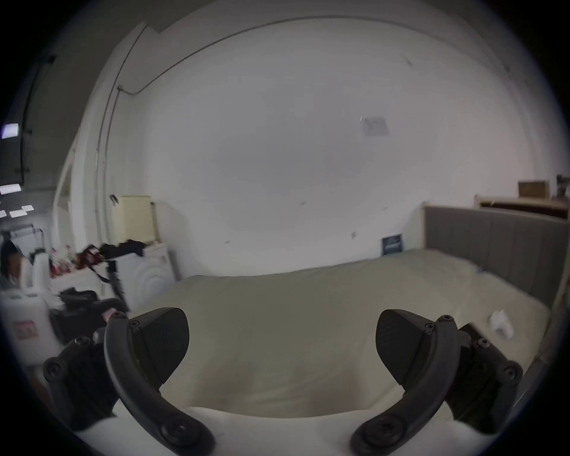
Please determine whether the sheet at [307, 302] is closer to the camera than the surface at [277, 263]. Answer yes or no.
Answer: Yes
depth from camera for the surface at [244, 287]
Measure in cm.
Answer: Somewhere near 106 centimeters.
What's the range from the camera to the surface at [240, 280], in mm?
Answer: It's about 1190 millimeters away.
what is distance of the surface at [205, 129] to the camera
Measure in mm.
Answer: The depth is 1259 millimeters.
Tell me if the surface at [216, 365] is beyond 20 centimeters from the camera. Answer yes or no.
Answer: Yes
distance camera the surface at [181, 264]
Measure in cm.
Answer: Somewhere near 142 centimeters.
